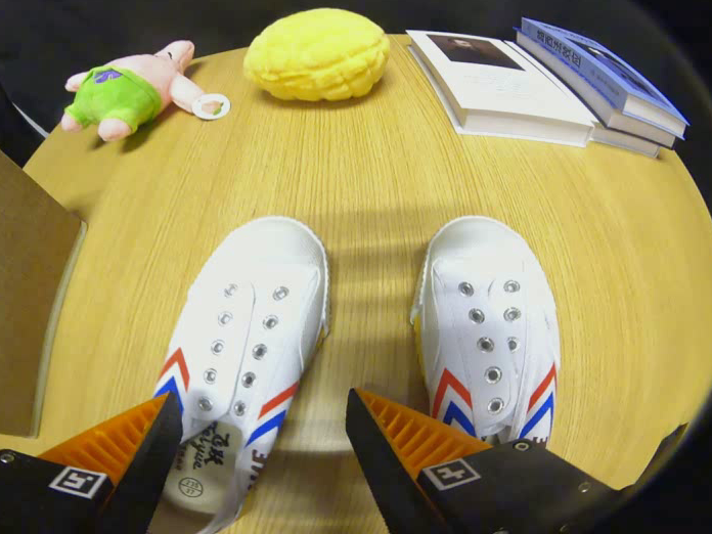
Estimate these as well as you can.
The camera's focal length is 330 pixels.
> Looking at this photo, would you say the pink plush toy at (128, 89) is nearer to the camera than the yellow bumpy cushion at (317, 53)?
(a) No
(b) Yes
a
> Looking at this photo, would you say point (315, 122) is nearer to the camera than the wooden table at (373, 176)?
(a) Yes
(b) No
b
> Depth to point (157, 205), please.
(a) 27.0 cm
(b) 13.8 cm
a
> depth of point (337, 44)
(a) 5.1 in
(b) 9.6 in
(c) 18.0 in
b
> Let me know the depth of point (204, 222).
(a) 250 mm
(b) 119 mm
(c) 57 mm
a
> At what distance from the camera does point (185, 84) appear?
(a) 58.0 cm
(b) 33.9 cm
b
